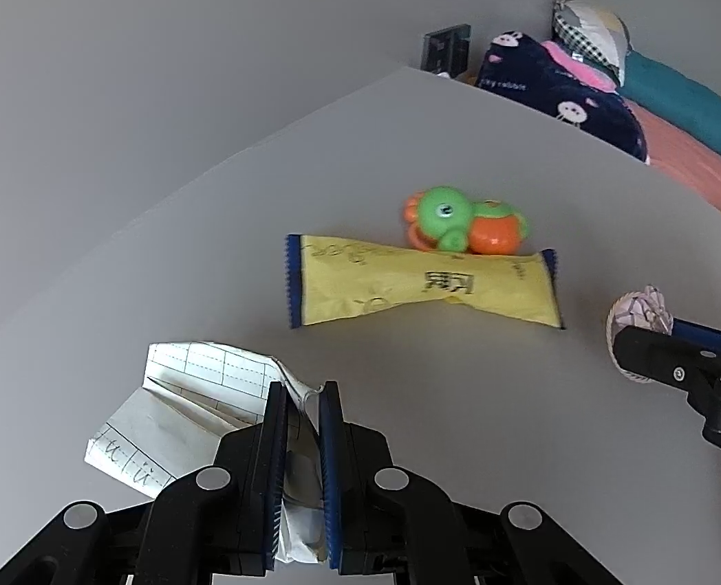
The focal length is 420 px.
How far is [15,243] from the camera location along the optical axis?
169 mm

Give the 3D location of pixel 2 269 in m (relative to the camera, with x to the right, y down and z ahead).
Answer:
(-0.189, -0.014, 0.167)

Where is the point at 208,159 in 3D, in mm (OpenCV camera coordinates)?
(-106, -95, 277)

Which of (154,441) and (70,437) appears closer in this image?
(154,441)

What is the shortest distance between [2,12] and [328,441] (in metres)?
0.22

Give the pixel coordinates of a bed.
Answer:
[717, 140]

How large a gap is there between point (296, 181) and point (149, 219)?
10.2cm

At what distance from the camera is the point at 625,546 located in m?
0.14

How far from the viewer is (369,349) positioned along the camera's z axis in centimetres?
19.3

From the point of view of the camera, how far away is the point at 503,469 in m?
0.16

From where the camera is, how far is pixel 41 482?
12.7cm

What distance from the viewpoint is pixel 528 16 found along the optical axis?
952 millimetres

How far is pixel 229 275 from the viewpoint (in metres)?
0.22

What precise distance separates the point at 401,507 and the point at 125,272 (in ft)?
0.67

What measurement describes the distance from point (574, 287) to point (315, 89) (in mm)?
266

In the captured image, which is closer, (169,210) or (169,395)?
(169,395)

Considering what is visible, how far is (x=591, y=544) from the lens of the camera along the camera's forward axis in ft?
0.45

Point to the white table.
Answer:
(545, 154)

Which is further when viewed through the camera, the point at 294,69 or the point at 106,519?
the point at 294,69
